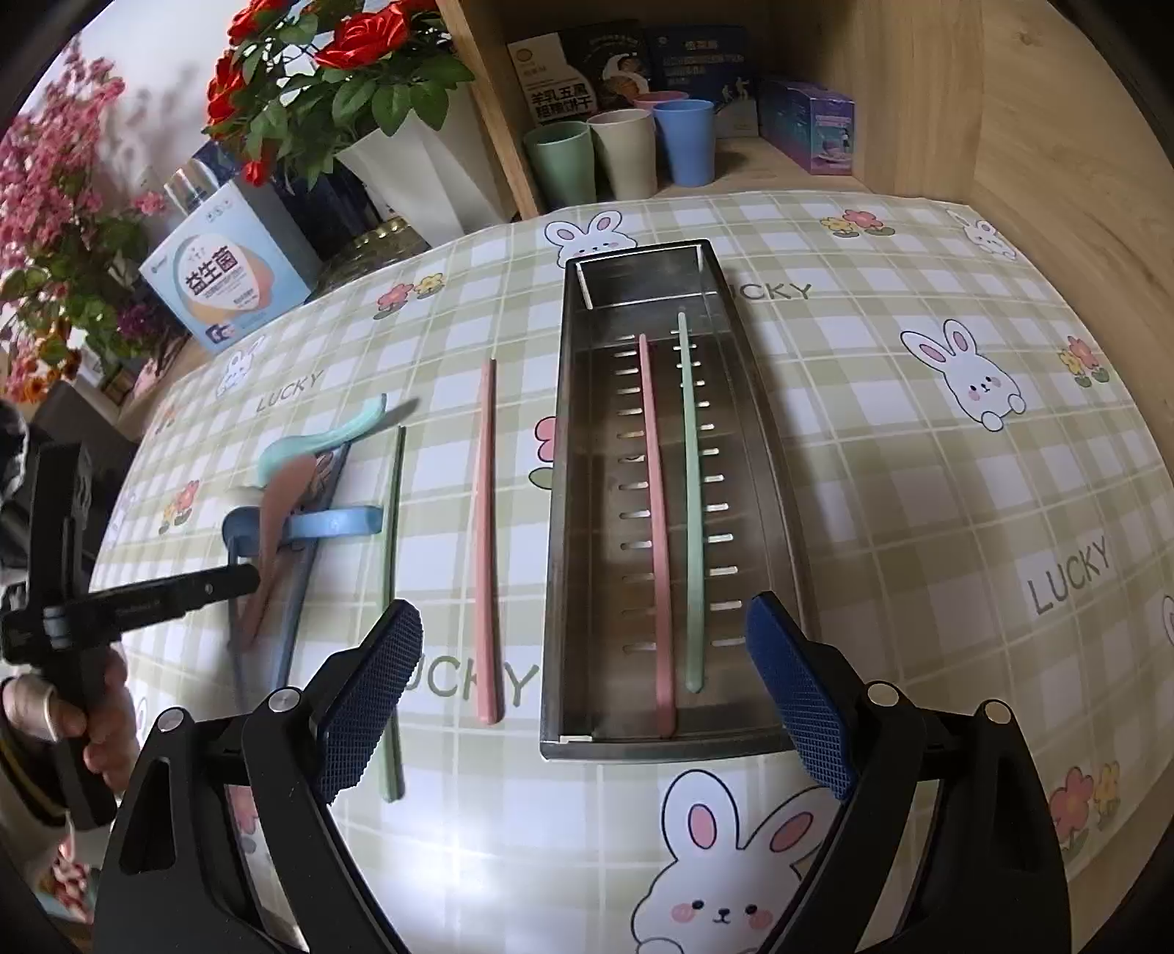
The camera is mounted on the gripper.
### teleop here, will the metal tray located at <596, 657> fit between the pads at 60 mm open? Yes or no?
No

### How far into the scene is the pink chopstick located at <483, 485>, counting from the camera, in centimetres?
24.6

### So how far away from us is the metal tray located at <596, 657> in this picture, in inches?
7.3

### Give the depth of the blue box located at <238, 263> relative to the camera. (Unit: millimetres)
461

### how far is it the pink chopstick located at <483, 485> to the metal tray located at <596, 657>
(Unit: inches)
4.5

